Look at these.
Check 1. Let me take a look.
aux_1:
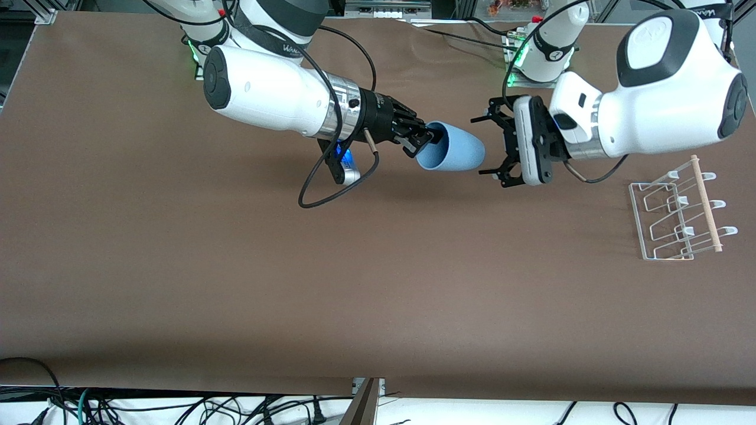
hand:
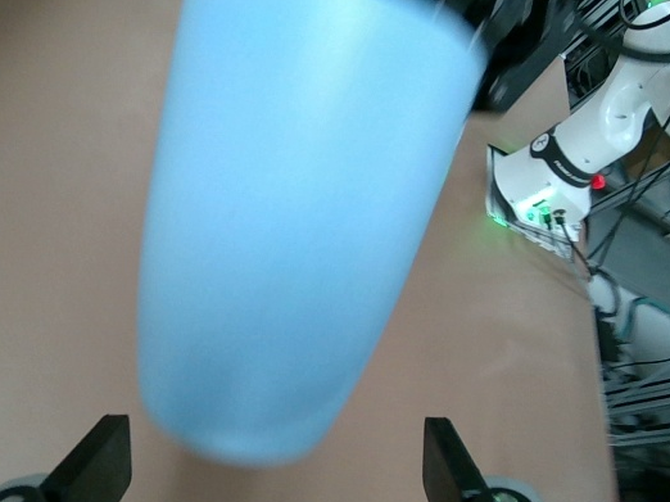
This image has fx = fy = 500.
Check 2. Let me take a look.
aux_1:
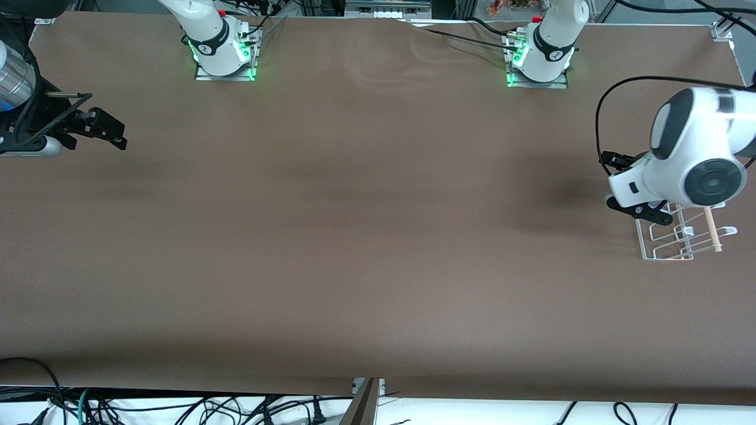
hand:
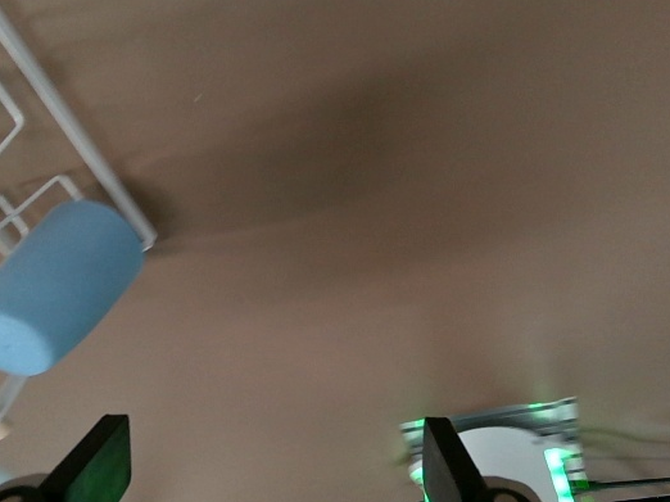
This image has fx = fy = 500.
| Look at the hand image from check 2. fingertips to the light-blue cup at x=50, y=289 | 0.199 m |
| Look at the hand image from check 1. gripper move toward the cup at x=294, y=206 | 0.005 m right, then 0.072 m up, then 0.011 m forward |
